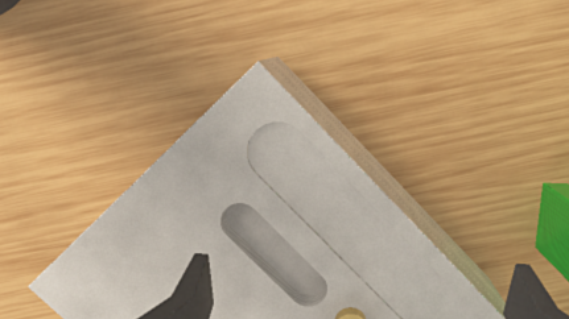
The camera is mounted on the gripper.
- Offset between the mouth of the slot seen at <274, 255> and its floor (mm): 11
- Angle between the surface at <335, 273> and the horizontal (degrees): 0
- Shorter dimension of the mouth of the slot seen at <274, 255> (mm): 19
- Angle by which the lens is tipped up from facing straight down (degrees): 15
